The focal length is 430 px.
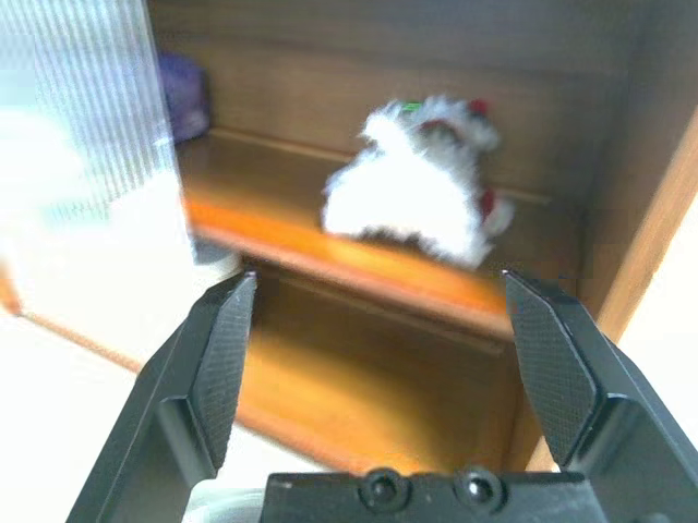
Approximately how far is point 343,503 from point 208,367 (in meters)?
0.034

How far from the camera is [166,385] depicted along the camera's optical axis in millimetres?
73

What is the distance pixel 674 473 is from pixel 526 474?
2.1 cm

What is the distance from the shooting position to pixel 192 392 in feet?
0.238

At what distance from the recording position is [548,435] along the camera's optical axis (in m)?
0.087

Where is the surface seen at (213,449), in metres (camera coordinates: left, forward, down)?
(0.024, 0.080, 0.035)

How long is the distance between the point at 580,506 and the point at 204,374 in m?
0.063

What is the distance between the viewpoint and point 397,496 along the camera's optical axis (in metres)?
0.063

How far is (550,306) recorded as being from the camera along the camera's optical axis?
89mm

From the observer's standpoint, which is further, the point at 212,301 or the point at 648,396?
the point at 212,301

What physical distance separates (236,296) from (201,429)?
0.104ft

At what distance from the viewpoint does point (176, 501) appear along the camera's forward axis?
0.243ft

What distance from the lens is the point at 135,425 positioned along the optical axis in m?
0.067

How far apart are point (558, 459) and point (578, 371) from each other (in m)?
0.019

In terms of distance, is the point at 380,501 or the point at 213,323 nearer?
the point at 380,501

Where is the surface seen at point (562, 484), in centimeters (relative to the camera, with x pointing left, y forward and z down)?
(-3.2, 6.2, 3.3)

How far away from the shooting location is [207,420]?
0.078 m

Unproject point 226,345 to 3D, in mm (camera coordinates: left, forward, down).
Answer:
(24, 90, 18)

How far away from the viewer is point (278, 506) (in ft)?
0.202
